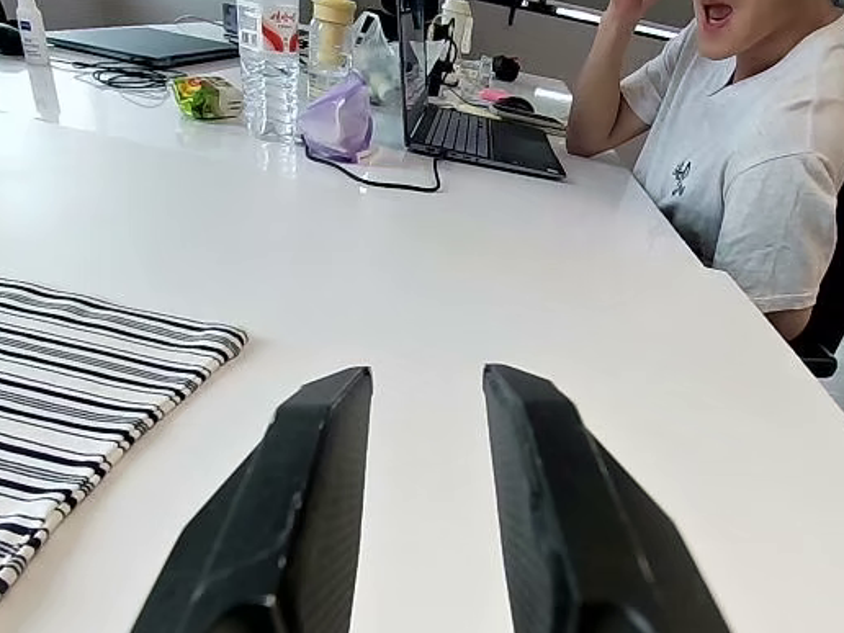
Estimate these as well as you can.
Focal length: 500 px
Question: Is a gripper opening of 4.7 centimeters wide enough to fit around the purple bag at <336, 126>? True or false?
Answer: False.

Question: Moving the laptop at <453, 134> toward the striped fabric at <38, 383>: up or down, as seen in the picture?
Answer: Down.

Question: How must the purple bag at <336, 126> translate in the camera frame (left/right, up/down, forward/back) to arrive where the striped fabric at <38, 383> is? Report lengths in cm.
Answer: Left 7.6 centimeters / down 28.7 centimeters / back 35.9 centimeters.

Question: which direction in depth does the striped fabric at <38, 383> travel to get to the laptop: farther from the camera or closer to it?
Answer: Farther.

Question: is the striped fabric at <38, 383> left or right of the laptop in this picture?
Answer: Left.

